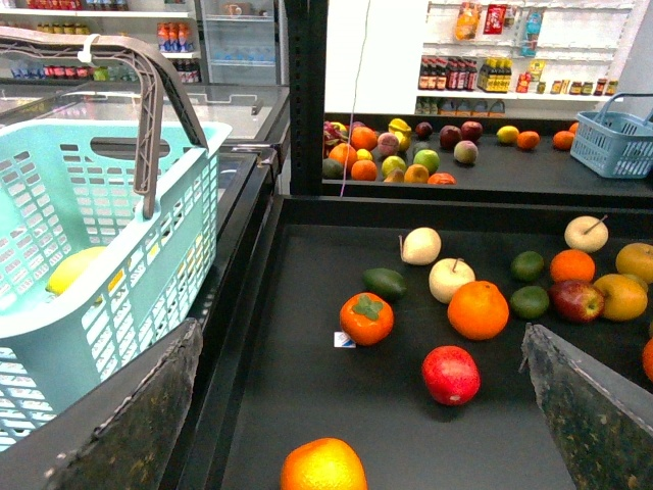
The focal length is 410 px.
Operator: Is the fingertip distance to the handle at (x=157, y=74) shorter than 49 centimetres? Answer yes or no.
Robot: Yes.
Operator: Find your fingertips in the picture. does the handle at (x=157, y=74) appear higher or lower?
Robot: Higher.
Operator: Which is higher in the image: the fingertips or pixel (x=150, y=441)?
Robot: The fingertips.
